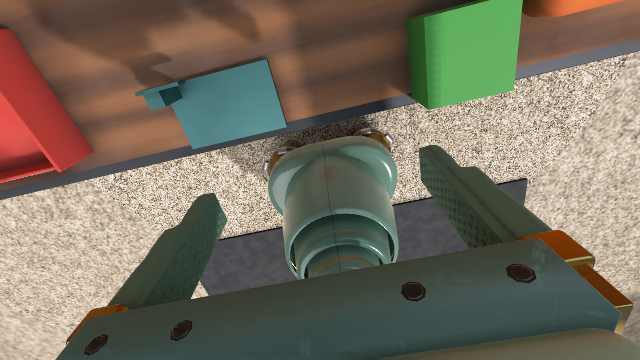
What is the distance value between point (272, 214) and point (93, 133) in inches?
41.51

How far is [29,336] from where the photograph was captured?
5.786 feet

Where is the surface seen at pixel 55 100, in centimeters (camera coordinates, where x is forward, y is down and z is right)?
(28.9, -8.2, -27.4)

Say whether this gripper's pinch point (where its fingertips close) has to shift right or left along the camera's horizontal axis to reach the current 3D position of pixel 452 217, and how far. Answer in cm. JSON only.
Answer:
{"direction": "right", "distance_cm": 5.5}

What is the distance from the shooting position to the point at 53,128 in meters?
0.28

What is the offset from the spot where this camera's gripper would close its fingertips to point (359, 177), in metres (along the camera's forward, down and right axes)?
(0.654, -0.011, 0.116)

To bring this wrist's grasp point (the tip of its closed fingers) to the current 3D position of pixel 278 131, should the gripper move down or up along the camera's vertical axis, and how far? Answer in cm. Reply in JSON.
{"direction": "up", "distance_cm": 5.8}

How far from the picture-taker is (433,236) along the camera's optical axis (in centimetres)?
140.5

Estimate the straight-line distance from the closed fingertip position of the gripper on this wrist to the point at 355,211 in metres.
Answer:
0.55

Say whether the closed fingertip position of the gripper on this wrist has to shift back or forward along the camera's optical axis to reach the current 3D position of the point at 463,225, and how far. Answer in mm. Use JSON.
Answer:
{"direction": "back", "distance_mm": 50}

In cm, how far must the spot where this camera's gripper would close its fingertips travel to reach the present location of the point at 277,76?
17.7

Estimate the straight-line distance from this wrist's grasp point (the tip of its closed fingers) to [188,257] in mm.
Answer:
71

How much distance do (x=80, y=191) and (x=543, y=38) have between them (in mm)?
1651

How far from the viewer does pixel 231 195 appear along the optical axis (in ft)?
4.22

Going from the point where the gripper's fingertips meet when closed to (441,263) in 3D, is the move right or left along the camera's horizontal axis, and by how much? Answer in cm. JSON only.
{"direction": "right", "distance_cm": 2.8}

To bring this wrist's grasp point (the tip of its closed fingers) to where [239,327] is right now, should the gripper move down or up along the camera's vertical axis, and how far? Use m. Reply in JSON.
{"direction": "down", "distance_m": 0.027}

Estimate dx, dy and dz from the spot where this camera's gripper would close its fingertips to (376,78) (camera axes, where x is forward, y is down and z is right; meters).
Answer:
(0.136, -0.108, 0.060)

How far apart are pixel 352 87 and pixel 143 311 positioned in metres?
0.27

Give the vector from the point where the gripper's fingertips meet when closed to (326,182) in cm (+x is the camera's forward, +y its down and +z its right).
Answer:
(62.8, 0.4, 2.0)

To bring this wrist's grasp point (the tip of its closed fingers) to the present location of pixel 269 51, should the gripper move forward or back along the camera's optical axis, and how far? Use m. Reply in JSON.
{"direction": "forward", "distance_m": 0.122}
